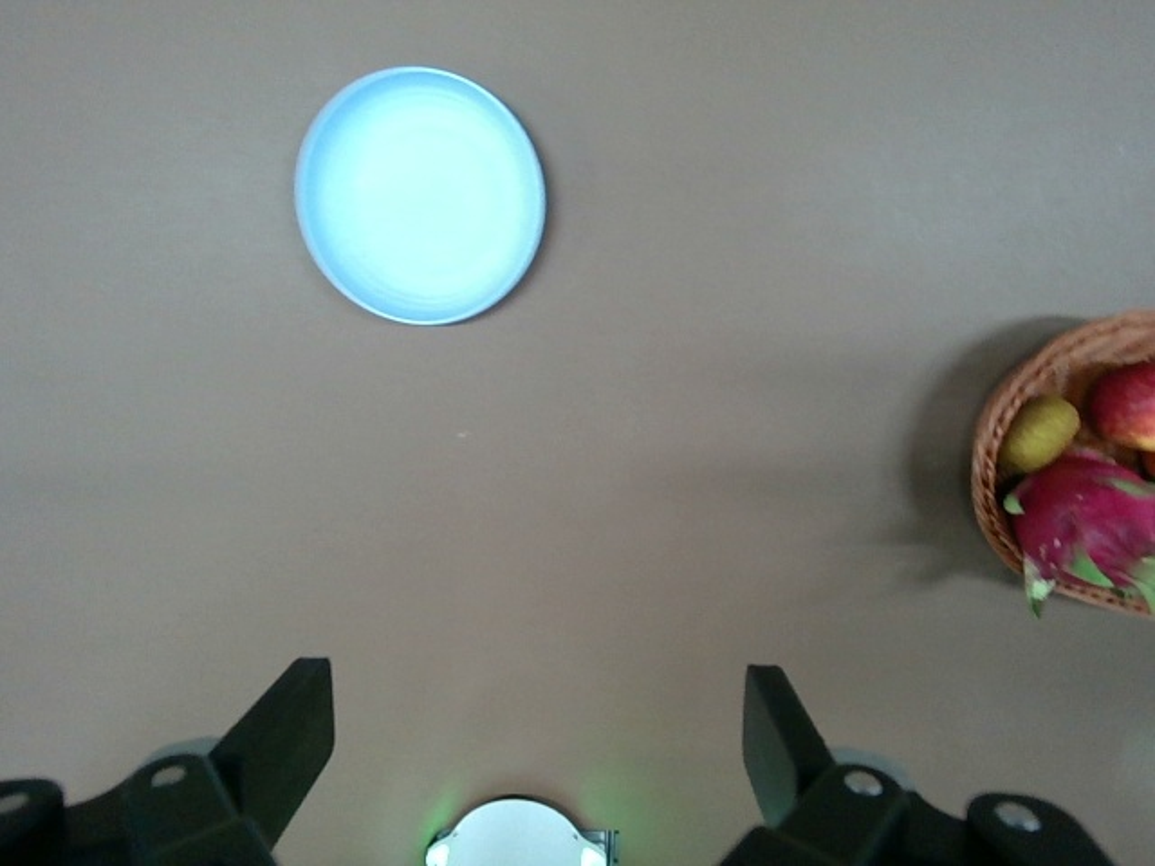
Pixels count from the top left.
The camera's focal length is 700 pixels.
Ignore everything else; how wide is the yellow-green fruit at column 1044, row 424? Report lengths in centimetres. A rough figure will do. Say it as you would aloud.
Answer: four centimetres
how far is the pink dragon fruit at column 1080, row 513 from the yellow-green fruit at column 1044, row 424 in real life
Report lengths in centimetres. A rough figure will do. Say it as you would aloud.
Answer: eight centimetres
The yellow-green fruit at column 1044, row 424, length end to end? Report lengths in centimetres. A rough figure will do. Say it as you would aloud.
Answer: seven centimetres
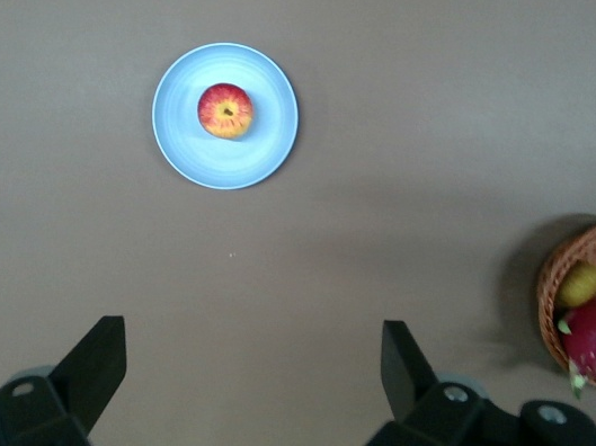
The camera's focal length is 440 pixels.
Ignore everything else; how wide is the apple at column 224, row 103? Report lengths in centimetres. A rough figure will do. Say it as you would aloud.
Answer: seven centimetres
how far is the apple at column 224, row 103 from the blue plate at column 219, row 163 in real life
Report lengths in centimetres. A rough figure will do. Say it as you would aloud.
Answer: ten centimetres
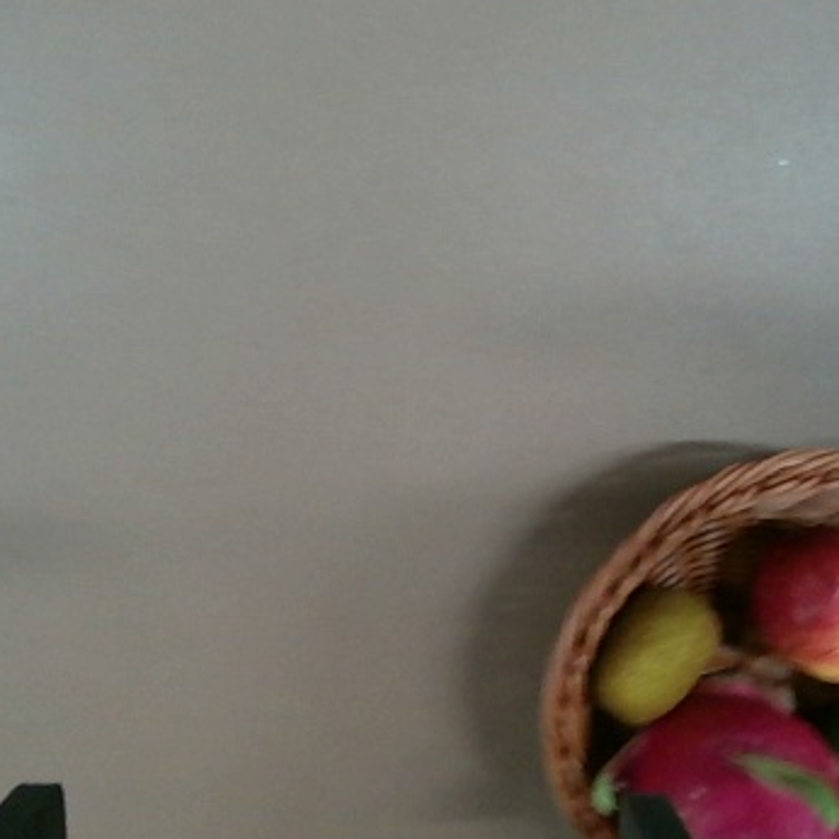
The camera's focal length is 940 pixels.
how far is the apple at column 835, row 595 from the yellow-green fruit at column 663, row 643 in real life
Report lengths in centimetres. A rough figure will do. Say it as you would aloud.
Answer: eight centimetres
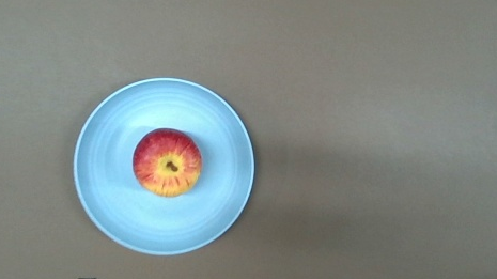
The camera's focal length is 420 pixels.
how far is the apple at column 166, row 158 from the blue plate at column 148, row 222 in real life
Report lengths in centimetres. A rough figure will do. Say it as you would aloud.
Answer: ten centimetres
